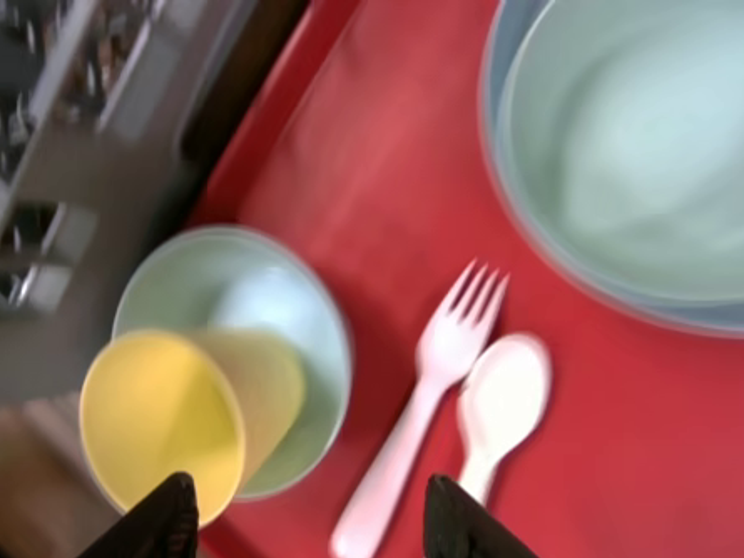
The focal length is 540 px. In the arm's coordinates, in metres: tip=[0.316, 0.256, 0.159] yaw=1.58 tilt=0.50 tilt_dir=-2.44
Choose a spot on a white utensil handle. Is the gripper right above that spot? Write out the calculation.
White utensil handle: pixel (372, 507)
Where the gripper would land: (426, 359)
Offset right in the image ≈ -0.025 m
Offset up in the image ≈ -0.073 m
Image right, in the arm's axes = (cos(yaw), sin(yaw)) = (cos(1.58), sin(1.58)) = (-0.009, 1.000)
Image up, in the arm's axes = (-sin(yaw), cos(yaw)) = (-1.000, -0.009)
Move = offset right × image right + offset up × image up = -0.025 × (-0.009, 1.000) + (-0.073) × (-1.000, -0.009) = (0.073, -0.024) m
New position = tip + move = (0.316, 0.256) + (0.073, -0.024) = (0.389, 0.232) m
Distance to move = √(0.073² + (-0.024)²) = 0.077 m
Lined up (within 0.02 m)? 0.077 ≥ 0.02, so no
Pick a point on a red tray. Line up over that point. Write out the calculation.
Red tray: pixel (672, 486)
Where the gripper would land: (426, 359)
Offset right in the image ≈ 0.100 m
Offset up in the image ≈ -0.048 m
Image right, in the arm's axes = (cos(yaw), sin(yaw)) = (cos(1.58), sin(1.58)) = (-0.009, 1.000)
Image up, in the arm's axes = (-sin(yaw), cos(yaw)) = (-1.000, -0.009)
Move = offset right × image right + offset up × image up = 0.100 × (-0.009, 1.000) + (-0.048) × (-1.000, -0.009) = (0.047, 0.100) m
New position = tip + move = (0.316, 0.256) + (0.047, 0.100) = (0.363, 0.356) m
Distance to move = √(0.047² + 0.100²) = 0.110 m
Lined up already (within 0.02 m)? 0.110 ≥ 0.02, so no
